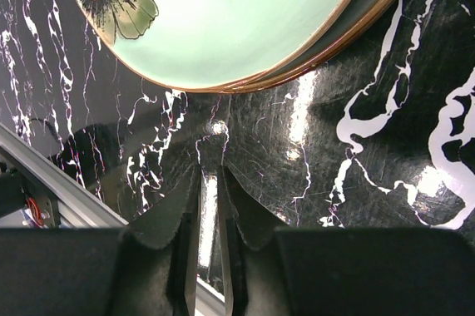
| gripper tip distance to the plate seen at (202,7) | 7.8 cm |
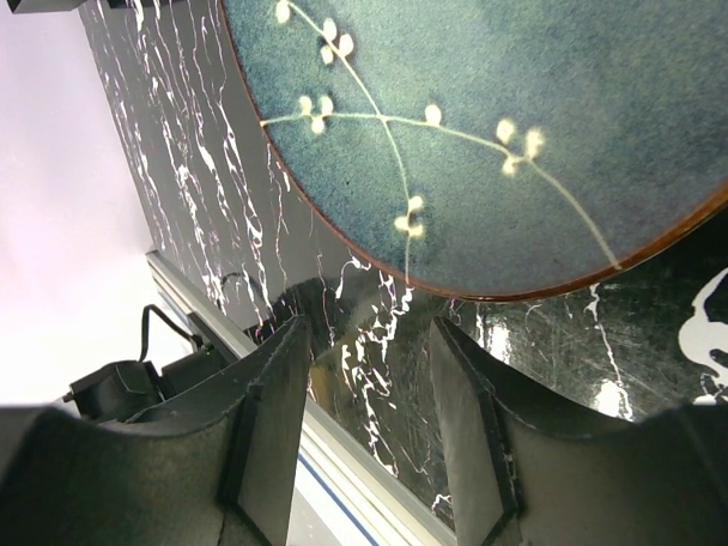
| gripper tip distance to the teal plate seen at (511,133) | 7.1 cm |
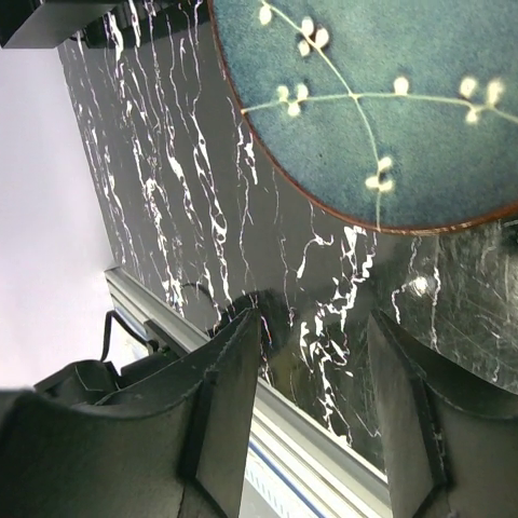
| gripper tip distance to the teal plate seen at (418,116) | 8.5 cm |
